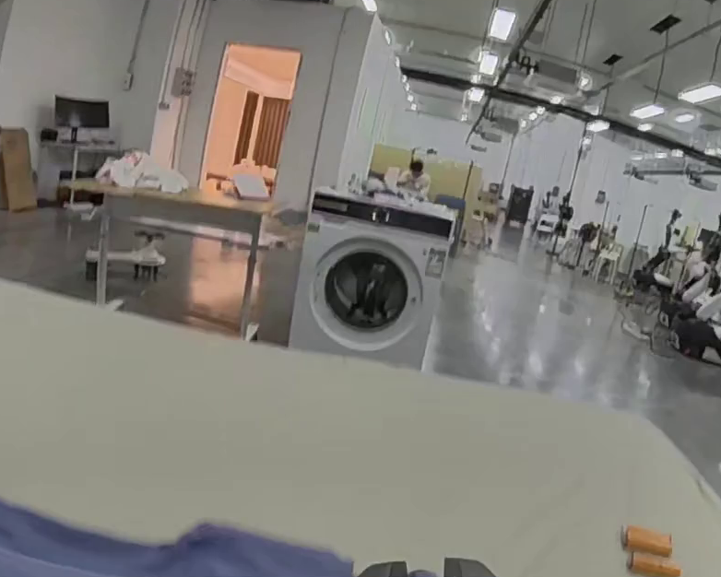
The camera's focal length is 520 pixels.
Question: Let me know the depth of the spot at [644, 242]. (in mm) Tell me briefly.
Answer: The spot at [644, 242] sits 7531 mm from the camera.

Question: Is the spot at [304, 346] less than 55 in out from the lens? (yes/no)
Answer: No.

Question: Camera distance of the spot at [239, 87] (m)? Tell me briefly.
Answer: The estimated depth of the spot at [239, 87] from the camera is 7.253 m.

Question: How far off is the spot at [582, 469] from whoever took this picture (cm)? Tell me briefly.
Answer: The distance from the camera to the spot at [582, 469] is 78.7 cm.

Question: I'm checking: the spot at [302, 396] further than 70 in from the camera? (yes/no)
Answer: No.

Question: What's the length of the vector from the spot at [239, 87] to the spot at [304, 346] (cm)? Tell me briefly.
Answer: The Euclidean distance from the spot at [239, 87] to the spot at [304, 346] measures 612.7 cm.

